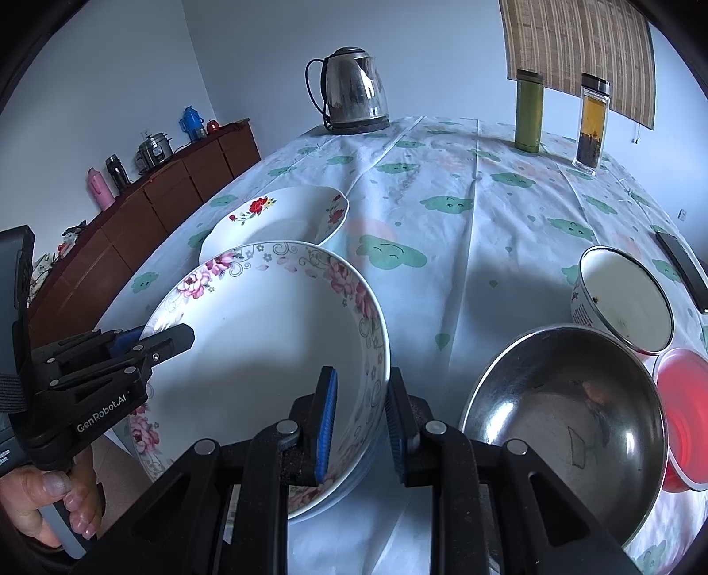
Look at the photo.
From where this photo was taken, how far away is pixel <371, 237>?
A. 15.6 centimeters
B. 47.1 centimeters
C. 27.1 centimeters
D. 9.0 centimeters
C.
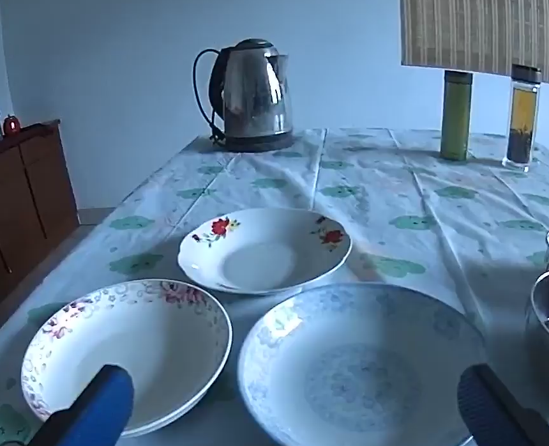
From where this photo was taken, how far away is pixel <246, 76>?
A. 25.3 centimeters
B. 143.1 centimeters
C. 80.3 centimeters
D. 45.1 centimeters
C.
